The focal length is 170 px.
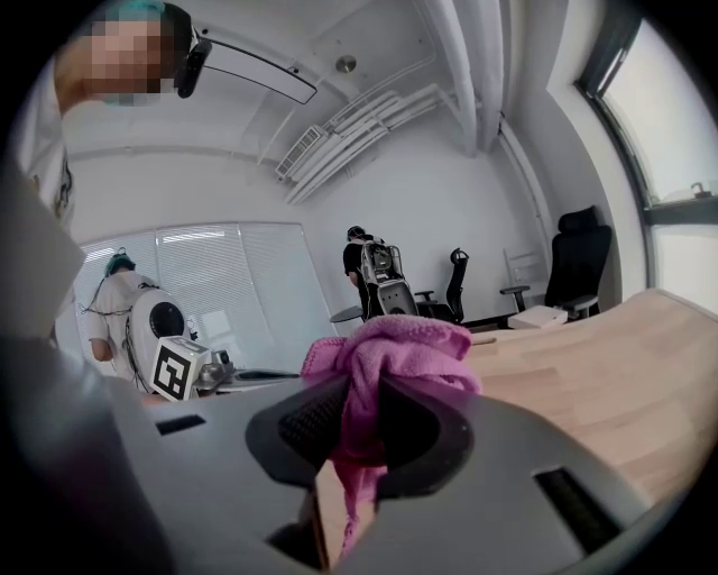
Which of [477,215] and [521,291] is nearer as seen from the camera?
[521,291]

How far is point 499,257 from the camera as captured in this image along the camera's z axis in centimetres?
152.4

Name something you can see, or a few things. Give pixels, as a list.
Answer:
- cloth [392,343]

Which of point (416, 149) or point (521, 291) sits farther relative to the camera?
point (416, 149)

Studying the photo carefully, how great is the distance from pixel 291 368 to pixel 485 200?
10.393 feet

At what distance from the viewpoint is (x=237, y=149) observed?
1.672 metres

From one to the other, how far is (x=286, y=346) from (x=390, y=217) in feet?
7.358

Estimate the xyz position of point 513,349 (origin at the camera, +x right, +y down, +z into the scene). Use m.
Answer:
(0.380, 0.157, 0.331)

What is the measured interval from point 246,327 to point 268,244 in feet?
3.929

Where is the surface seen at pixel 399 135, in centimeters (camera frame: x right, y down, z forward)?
(48.8, -202.4, 177.0)

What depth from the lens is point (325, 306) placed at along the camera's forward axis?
110.50 inches

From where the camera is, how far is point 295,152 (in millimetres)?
1732

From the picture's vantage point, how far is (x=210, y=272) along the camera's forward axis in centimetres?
159.5

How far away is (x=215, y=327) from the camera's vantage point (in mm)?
1545

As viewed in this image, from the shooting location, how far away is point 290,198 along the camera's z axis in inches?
96.09

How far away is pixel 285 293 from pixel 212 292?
957 mm

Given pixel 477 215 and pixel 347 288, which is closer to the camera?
pixel 477 215

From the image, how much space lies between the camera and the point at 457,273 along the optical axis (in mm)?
1563
